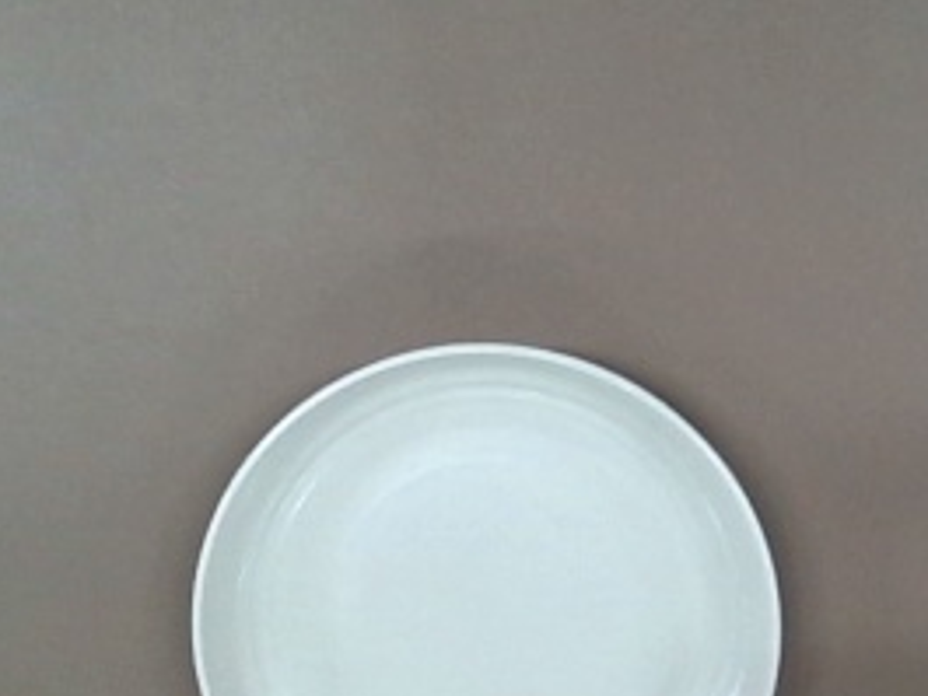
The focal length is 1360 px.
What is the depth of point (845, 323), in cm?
46.3
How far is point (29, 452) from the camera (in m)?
0.47
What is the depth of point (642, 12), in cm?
44.6
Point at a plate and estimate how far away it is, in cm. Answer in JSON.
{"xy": [492, 610], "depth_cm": 47.9}
